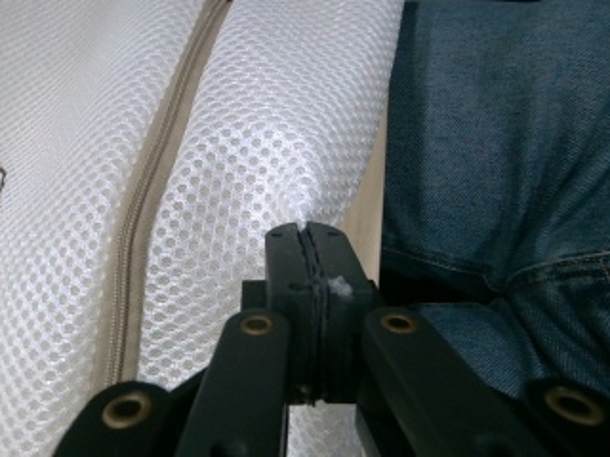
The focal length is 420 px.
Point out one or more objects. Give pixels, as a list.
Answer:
- white mesh (284,179)
- zipper (151,191)

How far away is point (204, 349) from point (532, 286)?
0.163 meters

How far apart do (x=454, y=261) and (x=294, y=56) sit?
5.89 inches

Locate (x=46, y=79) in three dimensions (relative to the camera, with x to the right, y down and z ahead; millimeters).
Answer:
(-115, -67, 174)

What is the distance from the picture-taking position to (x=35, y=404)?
0.422 feet

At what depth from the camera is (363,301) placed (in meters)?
0.082

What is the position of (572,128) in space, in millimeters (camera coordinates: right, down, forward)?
(127, -48, 208)

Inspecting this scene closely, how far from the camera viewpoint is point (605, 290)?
0.594 feet

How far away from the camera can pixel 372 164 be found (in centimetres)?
16.1

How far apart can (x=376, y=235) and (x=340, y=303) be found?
74 mm

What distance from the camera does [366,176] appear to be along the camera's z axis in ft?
0.524

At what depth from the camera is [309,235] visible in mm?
107

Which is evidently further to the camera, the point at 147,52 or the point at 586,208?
the point at 586,208

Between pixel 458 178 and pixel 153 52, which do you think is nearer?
pixel 153 52

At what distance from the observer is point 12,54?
0.179 metres

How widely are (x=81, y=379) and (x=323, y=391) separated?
0.093m

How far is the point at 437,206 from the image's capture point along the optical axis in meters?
0.237

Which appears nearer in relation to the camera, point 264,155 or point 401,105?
point 264,155
